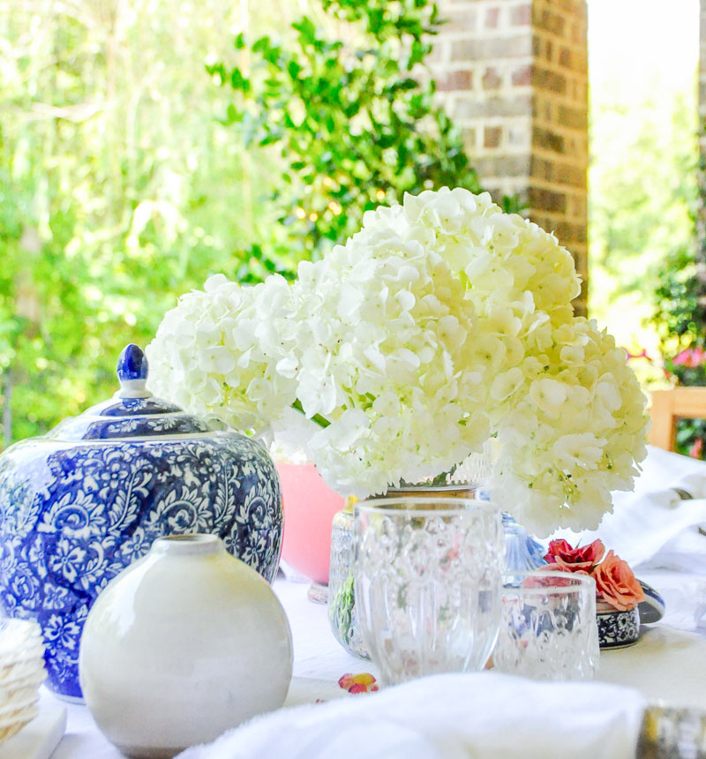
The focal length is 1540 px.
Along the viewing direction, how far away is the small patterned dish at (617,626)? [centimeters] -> I'd estimate 123.9cm.
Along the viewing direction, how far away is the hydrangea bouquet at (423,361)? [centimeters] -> I'd estimate 105.1cm.
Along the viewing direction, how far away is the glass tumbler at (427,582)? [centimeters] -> I'd estimate 101.6cm.
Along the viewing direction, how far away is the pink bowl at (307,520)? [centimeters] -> I'd estimate 142.2cm.
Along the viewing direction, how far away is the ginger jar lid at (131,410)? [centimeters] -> I'd estimate 116.8cm.
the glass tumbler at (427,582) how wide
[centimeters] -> 9.6cm, roughly.
